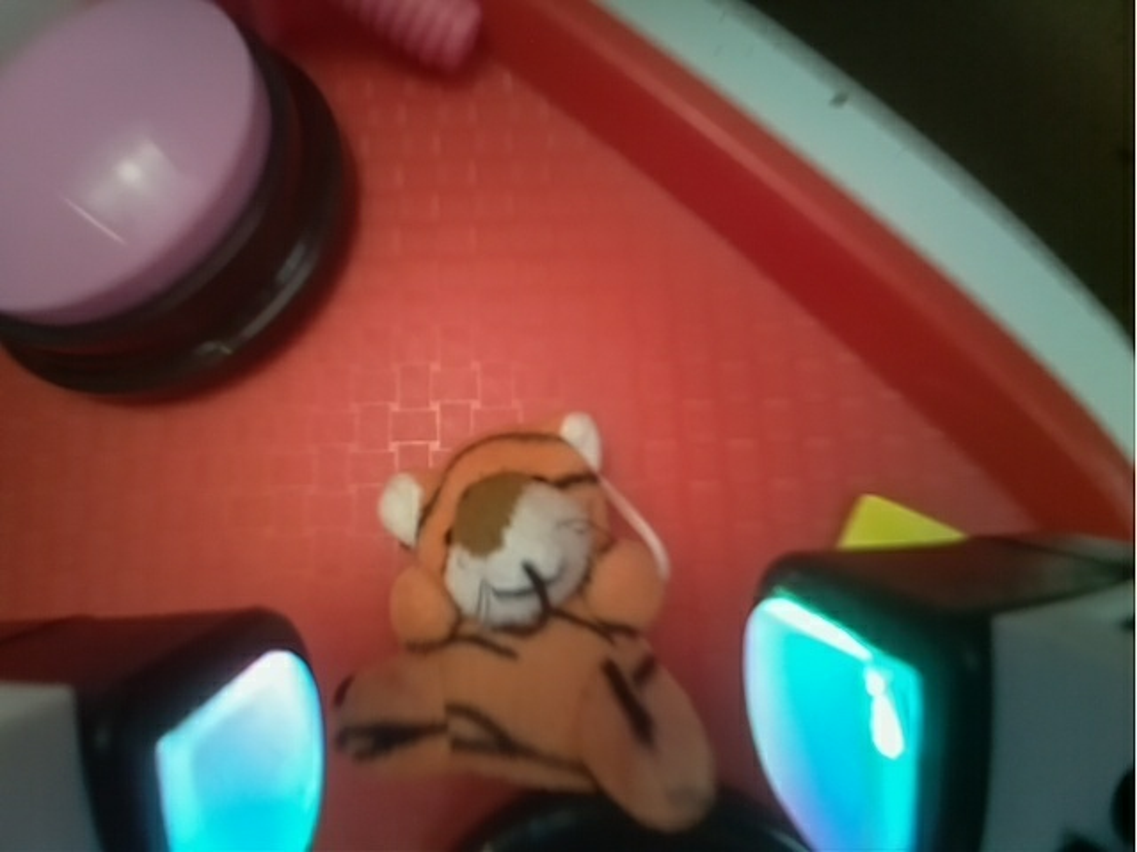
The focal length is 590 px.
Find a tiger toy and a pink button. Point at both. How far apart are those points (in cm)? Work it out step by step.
Tiger toy: pixel (524, 657), depth ≈ 8.4 cm
Pink button: pixel (134, 169), depth ≈ 9.4 cm
Offset across the image ≈ 10.3 cm
Depth offset = 9.4 - 8.4 = 1.0 cm
Straight-line distance = sqrt(offset across the image^2 + depth offset^2) = sqrt(10.3^2 + 1.0^2) = 10.3 cm
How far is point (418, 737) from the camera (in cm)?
8.3
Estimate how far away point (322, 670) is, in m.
0.113
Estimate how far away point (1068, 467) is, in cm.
10.5
